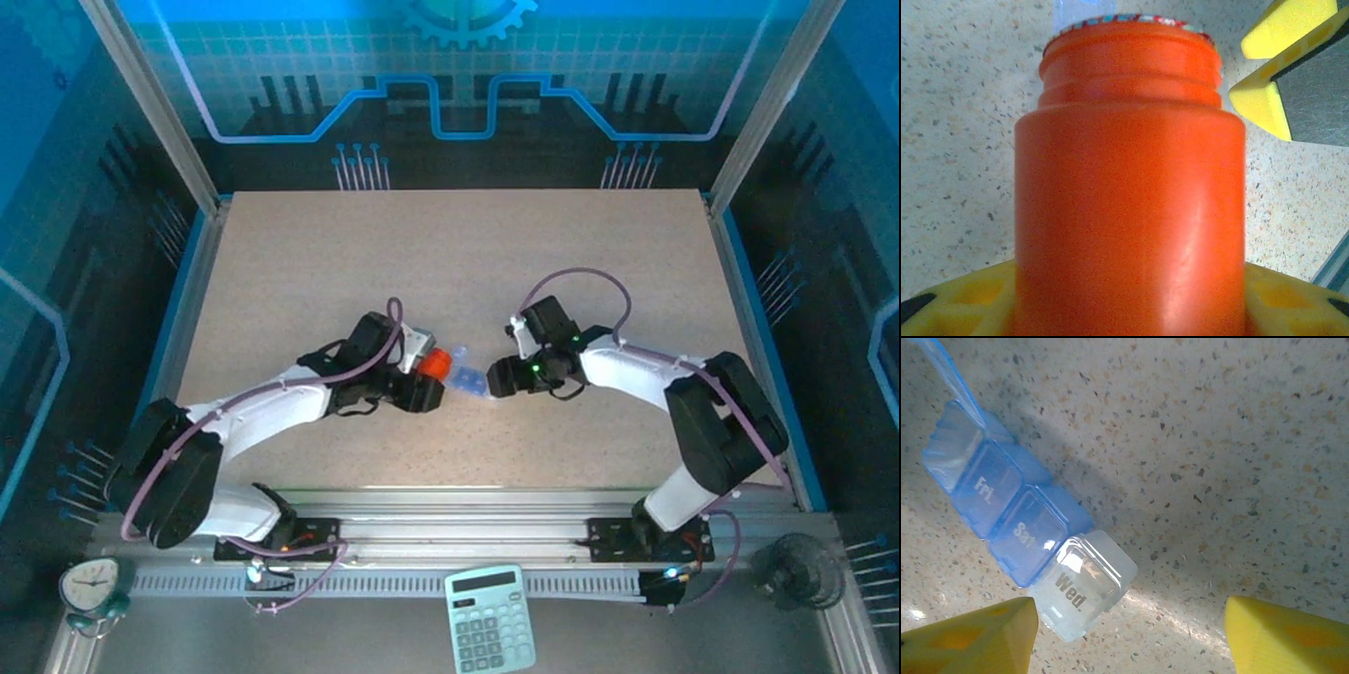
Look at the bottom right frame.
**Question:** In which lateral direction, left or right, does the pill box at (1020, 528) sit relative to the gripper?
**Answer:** left

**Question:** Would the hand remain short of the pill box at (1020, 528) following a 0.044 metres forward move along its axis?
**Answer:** no

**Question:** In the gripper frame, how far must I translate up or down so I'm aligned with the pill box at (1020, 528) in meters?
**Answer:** 0.015 metres up

